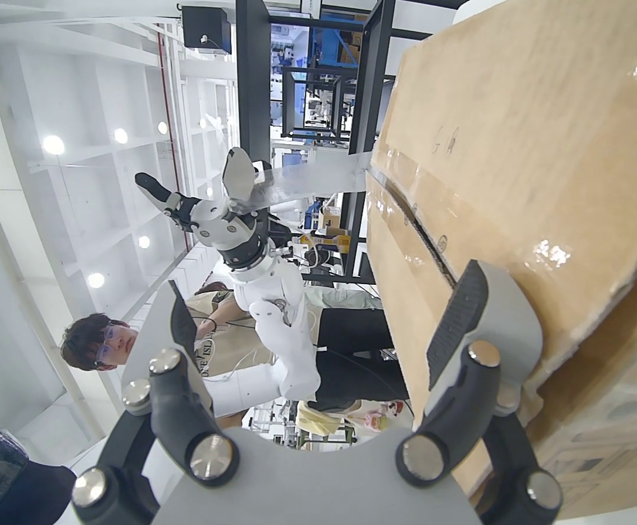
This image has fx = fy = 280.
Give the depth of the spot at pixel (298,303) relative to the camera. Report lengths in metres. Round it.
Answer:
0.49 m
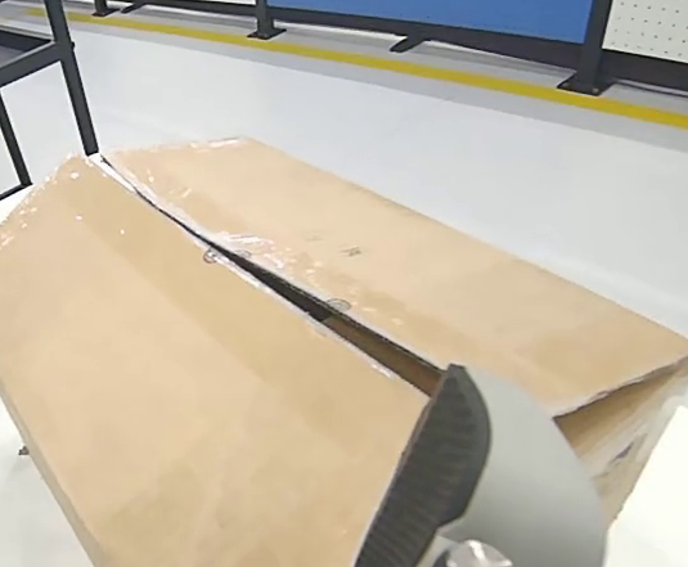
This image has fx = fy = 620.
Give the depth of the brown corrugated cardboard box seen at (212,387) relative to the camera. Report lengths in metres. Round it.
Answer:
0.24 m
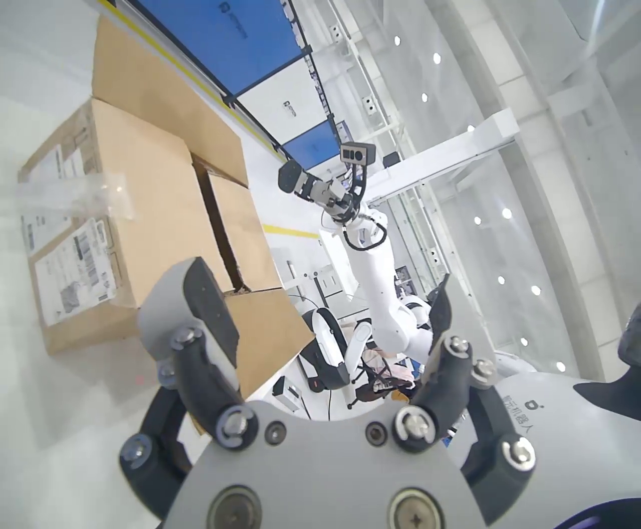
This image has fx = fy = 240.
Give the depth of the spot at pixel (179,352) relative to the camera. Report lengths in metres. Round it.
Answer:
0.07 m
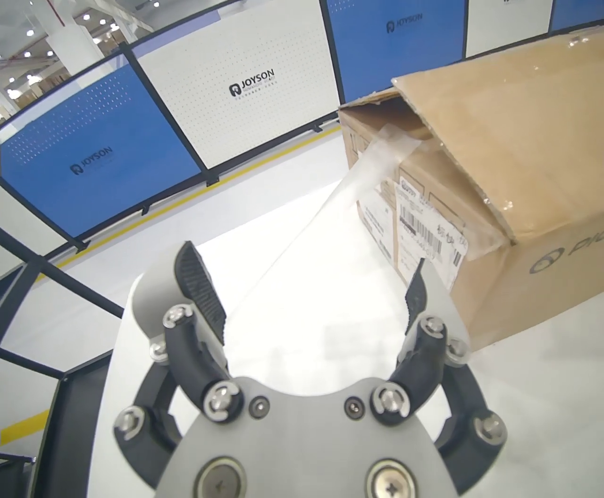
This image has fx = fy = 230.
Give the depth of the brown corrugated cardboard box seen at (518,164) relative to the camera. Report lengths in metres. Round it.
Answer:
0.10 m
